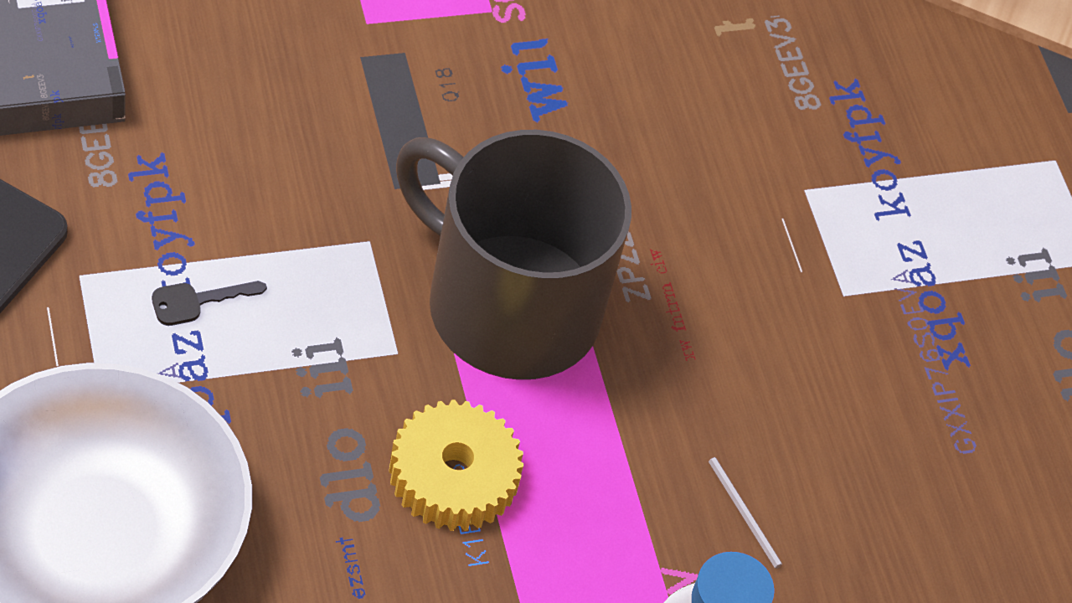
Query: How far away from the viewer does the gear near (446,484) sit? Give it in inches.
Result: 43.5
Query: How far do you reckon the mug near (528,227) is from point (590,246)? Give it in inches.
Result: 1.4
Query: Distance of the key near (191,301) relative to the gear near (446,484)? Give it in inches.
Result: 6.1
